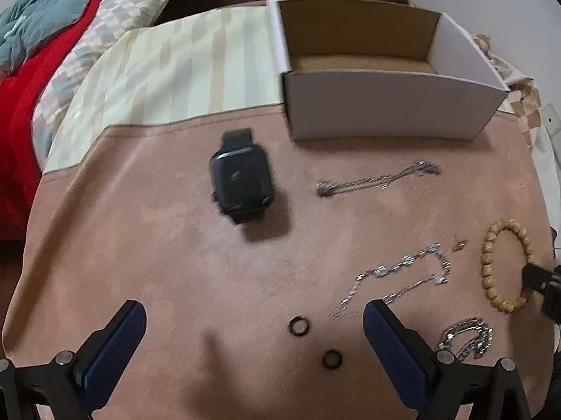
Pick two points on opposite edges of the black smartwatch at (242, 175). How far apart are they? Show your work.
True span ~ 3.3 cm
Edges: (212, 181), (270, 170)
Apparent span = sqrt((270 - 212)**2 + (181 - 170)**2) = 59 px
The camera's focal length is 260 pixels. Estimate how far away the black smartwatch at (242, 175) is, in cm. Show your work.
Depth = focal length * true span / apparent span = 260 * 3.3 / 59 = 14.5 cm
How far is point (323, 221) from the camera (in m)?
0.173
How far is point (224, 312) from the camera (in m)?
0.165
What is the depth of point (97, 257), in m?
0.194
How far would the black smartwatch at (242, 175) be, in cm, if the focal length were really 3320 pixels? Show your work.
Depth = focal length * true span / apparent span = 3320 * 3.3 / 59 = 185.7 cm
